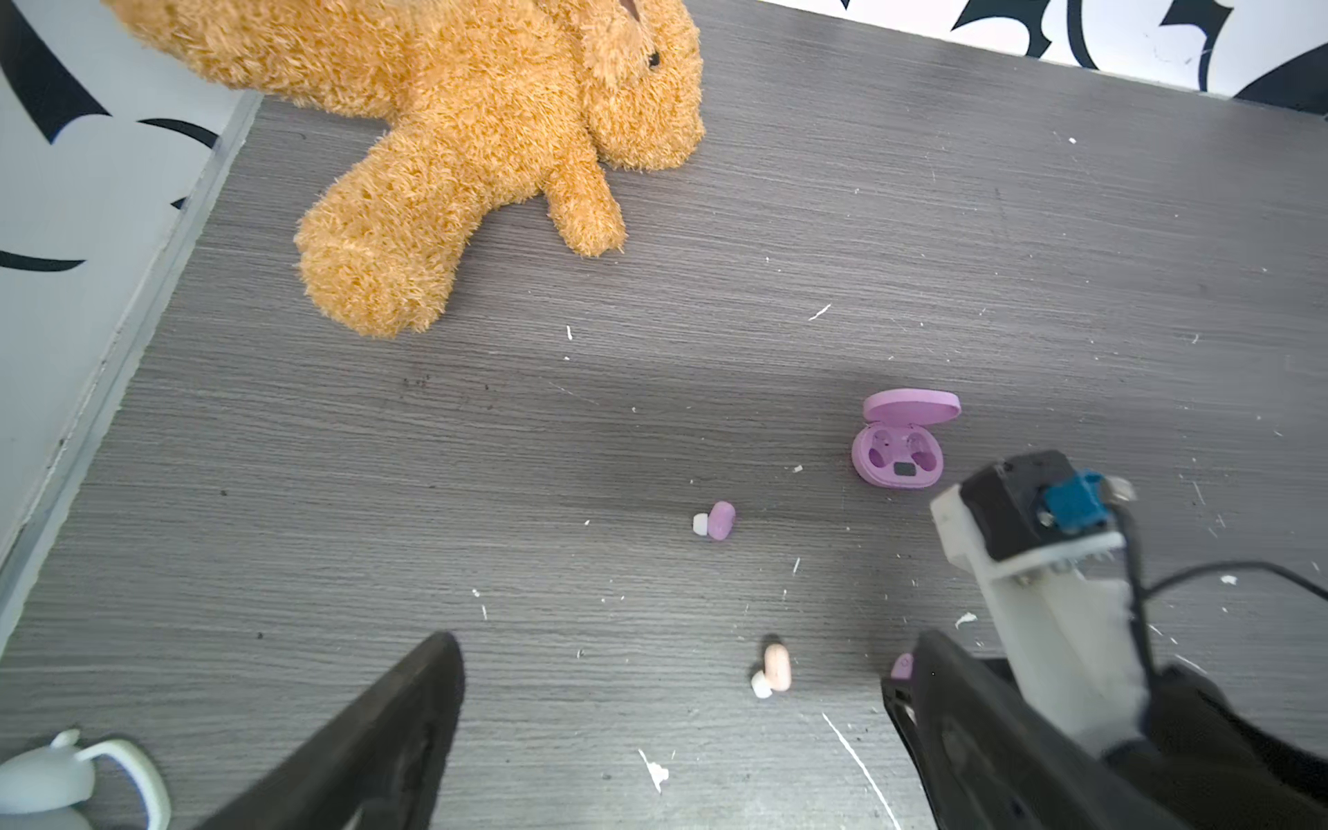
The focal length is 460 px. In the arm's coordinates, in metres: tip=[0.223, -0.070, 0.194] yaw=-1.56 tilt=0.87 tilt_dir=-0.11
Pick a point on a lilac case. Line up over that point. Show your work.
Lilac case: at (896, 451)
Going straight down, the gripper lands at: (630, 627)
Error right in the image ≈ 0.171 m
Error up in the image ≈ 0.097 m
Image right, in the arm's axes = (cos(yaw), sin(yaw)) = (cos(-1.56), sin(-1.56)) = (0.011, -1.000)
Image up, in the arm's axes = (-sin(yaw), cos(yaw)) = (1.000, 0.011)
Move = error right × image right + error up × image up = 0.171 × (0.011, -1.000) + 0.097 × (1.000, 0.011) = (0.099, -0.170) m
Goal = tip + move = (0.223, -0.070) + (0.099, -0.170) = (0.322, -0.240) m
Distance to move = √(0.099² + (-0.170)²) = 0.197 m
Lined up to begin with (within 0.02 m)? 0.197 ≥ 0.02, so no
